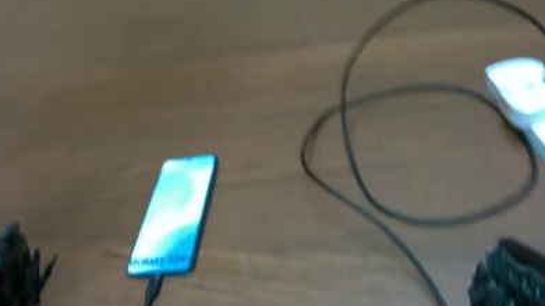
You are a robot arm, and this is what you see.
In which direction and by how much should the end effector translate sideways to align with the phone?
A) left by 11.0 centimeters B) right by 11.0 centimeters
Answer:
A
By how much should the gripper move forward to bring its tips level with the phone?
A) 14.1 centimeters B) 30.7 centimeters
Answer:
B
